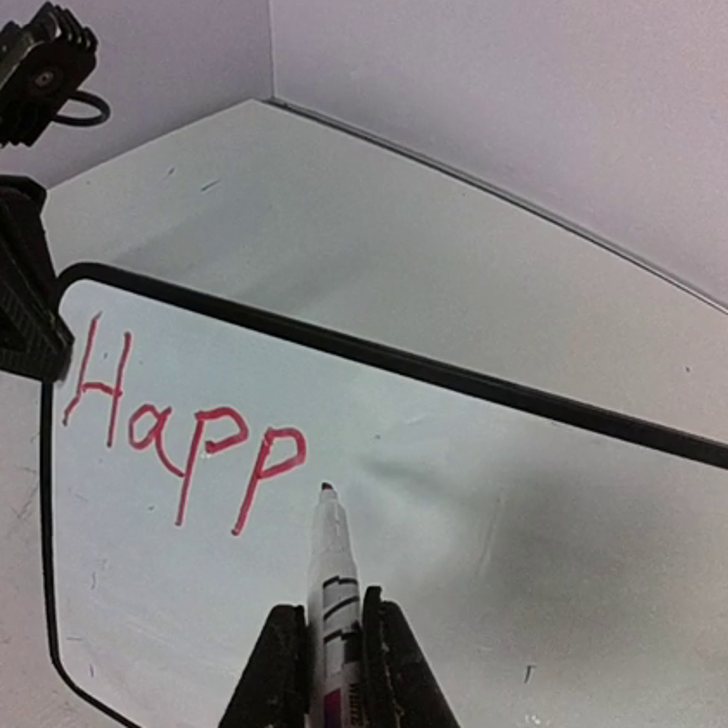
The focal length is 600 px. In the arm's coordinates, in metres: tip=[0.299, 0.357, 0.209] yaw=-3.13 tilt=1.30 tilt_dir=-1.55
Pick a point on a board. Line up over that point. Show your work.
Board: pixel (599, 571)
Going straight down, the gripper lands: below the picture
Error right in the picture ≈ 0.069 m
Error up in the picture ≈ 0.026 m
Picture right, in the arm's axes = (cos(yaw), sin(yaw)) = (cos(-3.13), sin(-3.13)) = (-1.000, -0.012)
Picture up, in the arm's axes = (-sin(yaw), cos(yaw)) = (0.012, -1.000)
Move = error right · picture right + error up · picture up = 0.069 · (-1.000, -0.012) + 0.026 · (0.012, -1.000) = (-0.069, -0.027) m
New position = tip + move = (0.299, 0.357) + (-0.069, -0.027) = (0.230, 0.330) m
Length of the move = √((-0.069)² + (-0.027)²) = 0.074 m
Already lined up (within 0.02 m)? 0.074 ≥ 0.02, so no
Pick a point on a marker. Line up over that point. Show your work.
Marker: pixel (334, 580)
Going straight down, the gripper lands: below the picture
Error right in the picture ≈ -0.001 m
Error up in the picture ≈ 0.011 m
Picture right, in the arm's axes = (cos(yaw), sin(yaw)) = (cos(-3.13), sin(-3.13)) = (-1.000, -0.012)
Picture up, in the arm's axes = (-sin(yaw), cos(yaw)) = (0.012, -1.000)
Move = error right · picture right + error up · picture up = -0.001 · (-1.000, -0.012) + 0.011 · (0.012, -1.000) = (0.001, -0.011) m
New position = tip + move = (0.299, 0.357) + (0.001, -0.011) = (0.300, 0.346) m
Length of the move = √(0.001² + (-0.011)²) = 0.011 m
Already lined up (within 0.02 m)? 0.011 < 0.02, so yes
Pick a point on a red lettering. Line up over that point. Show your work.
Red lettering: pixel (261, 471)
Going straight down, the gripper lands: below the picture
Error right in the picture ≈ -0.023 m
Error up in the picture ≈ 0.066 m
Picture right, in the arm's axes = (cos(yaw), sin(yaw)) = (cos(-3.13), sin(-3.13)) = (-1.000, -0.012)
Picture up, in the arm's axes = (-sin(yaw), cos(yaw)) = (0.012, -1.000)
Move = error right · picture right + error up · picture up = -0.023 · (-1.000, -0.012) + 0.066 · (0.012, -1.000) = (0.024, -0.066) m
New position = tip + move = (0.299, 0.357) + (0.024, -0.066) = (0.323, 0.291) m
Length of the move = √(0.024² + (-0.066)²) = 0.070 m
Already lined up (within 0.02 m)? 0.070 ≥ 0.02, so no
